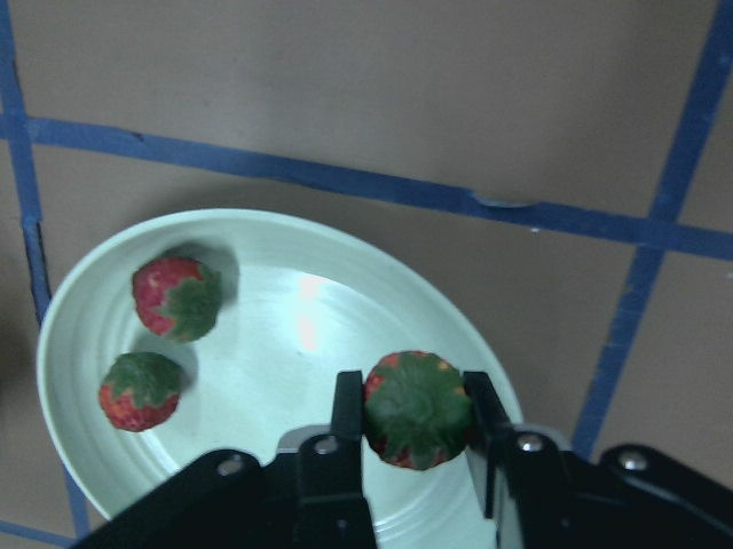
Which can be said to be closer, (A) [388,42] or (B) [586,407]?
(A) [388,42]

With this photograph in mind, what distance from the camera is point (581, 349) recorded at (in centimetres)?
20.5

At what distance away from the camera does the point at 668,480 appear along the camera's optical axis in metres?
0.10

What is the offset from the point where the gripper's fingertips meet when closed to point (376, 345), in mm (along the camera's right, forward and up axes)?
(-11, 50, 10)

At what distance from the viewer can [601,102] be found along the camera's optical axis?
0.555ft

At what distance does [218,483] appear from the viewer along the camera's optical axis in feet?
0.33

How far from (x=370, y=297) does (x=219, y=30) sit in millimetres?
105

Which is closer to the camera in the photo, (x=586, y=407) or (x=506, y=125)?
(x=506, y=125)

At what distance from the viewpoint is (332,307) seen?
20.4 centimetres

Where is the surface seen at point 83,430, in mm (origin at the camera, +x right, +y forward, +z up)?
(-129, 236, -70)

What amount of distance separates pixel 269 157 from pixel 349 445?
0.378 ft

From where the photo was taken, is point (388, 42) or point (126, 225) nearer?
point (388, 42)

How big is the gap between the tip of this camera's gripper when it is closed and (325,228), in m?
0.06

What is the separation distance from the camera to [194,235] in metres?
0.19

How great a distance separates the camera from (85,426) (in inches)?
9.29

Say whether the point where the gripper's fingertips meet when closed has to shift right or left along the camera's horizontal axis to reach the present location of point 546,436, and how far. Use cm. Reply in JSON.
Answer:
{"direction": "right", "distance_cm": 2.5}

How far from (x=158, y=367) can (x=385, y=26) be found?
157 mm

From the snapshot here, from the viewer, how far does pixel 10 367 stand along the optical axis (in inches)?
10.06

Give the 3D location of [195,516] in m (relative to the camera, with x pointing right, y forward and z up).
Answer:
(-0.031, 0.092, -0.042)

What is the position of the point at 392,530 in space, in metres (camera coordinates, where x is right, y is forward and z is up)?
(0.007, 0.243, -0.117)

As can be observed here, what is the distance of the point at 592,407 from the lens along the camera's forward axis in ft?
0.70

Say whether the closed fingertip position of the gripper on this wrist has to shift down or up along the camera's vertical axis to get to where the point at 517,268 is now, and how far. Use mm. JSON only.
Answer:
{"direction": "up", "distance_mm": 40}

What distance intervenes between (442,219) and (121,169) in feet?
0.40

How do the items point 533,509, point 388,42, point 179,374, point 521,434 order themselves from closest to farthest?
point 533,509 < point 521,434 < point 388,42 < point 179,374

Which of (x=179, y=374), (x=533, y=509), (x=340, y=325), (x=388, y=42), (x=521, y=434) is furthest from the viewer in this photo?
(x=179, y=374)

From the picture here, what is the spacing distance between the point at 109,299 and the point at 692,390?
228mm

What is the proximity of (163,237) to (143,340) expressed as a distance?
58mm
